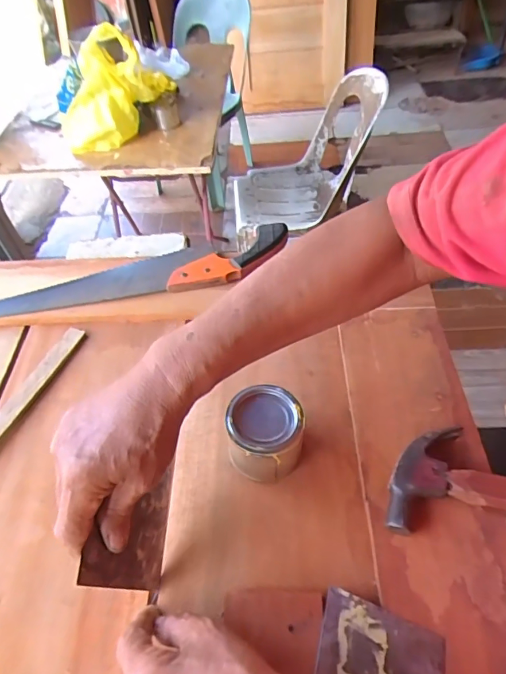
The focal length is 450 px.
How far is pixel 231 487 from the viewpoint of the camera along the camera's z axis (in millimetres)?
436

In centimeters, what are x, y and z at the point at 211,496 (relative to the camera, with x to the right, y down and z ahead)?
(-3.9, 15.2, 43.1)

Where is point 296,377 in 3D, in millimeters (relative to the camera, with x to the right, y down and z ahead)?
(50, 47, 515)

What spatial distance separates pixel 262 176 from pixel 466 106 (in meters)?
1.502

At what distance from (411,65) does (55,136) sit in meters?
2.108

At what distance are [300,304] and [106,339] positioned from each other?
30.3cm

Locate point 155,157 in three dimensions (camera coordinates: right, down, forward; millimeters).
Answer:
(-232, -428, 1079)

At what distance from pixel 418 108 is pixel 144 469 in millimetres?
2702

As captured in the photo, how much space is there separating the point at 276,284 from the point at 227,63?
48.25 inches

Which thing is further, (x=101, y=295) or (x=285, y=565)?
(x=101, y=295)

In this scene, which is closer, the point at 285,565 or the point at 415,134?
the point at 285,565

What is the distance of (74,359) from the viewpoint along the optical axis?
1.790 ft

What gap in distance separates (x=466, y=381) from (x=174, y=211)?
57.59 inches

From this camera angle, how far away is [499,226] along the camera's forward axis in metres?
0.286

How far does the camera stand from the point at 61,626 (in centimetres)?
37.2

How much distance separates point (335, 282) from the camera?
1.143 ft

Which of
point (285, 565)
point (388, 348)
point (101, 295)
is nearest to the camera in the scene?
point (285, 565)

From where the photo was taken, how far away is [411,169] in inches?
90.59

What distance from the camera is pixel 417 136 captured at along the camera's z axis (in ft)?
7.765

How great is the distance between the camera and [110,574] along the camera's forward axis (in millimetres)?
343

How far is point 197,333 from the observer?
339 millimetres

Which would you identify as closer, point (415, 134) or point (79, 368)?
point (79, 368)

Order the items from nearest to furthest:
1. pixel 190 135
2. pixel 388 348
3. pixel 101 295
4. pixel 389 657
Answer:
pixel 389 657 → pixel 388 348 → pixel 101 295 → pixel 190 135
